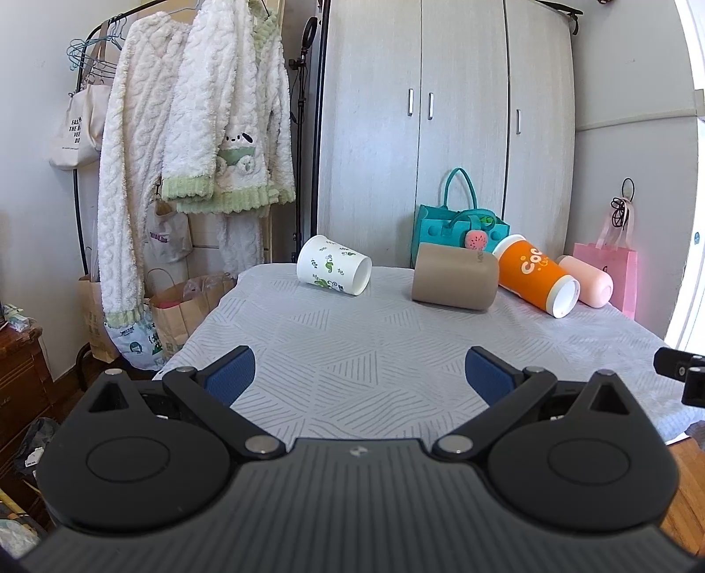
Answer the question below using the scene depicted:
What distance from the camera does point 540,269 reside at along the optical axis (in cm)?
40.1

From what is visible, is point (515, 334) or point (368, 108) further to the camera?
point (368, 108)

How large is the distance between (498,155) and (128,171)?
121.4 cm

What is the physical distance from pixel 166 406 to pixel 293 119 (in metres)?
1.36

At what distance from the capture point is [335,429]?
0.20 meters

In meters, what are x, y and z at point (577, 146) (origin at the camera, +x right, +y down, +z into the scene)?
(0.956, -0.545, 1.107)

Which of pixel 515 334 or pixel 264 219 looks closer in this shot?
pixel 515 334

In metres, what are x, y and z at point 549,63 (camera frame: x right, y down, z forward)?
(0.800, -0.863, 0.977)

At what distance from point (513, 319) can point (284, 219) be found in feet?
3.56

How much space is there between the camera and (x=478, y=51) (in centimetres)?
96.2

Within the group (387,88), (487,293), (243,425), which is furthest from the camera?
(387,88)

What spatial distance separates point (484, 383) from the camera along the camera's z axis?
0.393 ft

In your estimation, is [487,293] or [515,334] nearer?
[515,334]

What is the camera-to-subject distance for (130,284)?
733mm

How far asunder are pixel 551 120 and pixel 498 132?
282 millimetres

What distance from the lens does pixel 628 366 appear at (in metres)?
0.26

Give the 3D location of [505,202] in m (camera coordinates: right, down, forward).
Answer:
(0.566, -0.266, 1.137)

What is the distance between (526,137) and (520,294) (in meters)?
0.94

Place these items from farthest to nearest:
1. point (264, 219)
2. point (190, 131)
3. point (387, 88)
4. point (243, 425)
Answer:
point (264, 219) → point (387, 88) → point (190, 131) → point (243, 425)

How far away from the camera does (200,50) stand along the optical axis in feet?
1.79

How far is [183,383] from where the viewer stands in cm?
8.1

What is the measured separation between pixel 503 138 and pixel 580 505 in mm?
1270

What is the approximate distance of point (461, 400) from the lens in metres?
0.23
